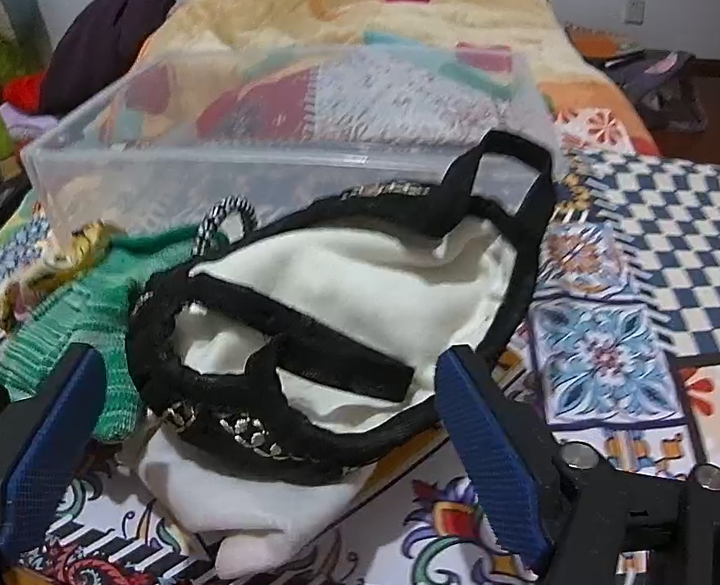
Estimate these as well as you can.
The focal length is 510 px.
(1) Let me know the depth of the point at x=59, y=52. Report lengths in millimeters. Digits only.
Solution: 791
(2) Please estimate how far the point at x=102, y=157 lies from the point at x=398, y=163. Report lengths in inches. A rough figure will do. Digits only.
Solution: 5
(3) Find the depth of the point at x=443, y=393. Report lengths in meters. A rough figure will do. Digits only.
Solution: 0.11
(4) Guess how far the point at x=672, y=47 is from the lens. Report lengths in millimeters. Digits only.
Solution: 1507
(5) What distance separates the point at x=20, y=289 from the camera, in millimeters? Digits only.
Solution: 172
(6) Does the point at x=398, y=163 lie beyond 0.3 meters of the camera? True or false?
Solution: false
